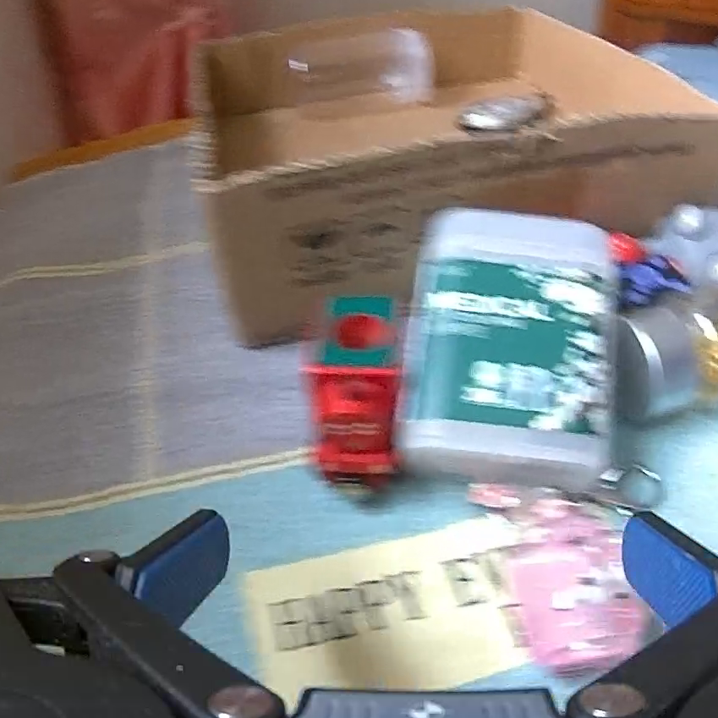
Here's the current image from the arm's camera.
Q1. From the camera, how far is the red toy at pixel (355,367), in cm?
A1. 18.2 centimetres

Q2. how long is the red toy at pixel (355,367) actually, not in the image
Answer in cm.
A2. 6.2 centimetres

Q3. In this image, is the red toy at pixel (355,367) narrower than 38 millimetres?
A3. yes

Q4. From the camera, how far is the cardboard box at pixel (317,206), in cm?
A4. 21.8 centimetres

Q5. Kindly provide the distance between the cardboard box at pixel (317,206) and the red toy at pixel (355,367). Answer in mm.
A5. 71 millimetres

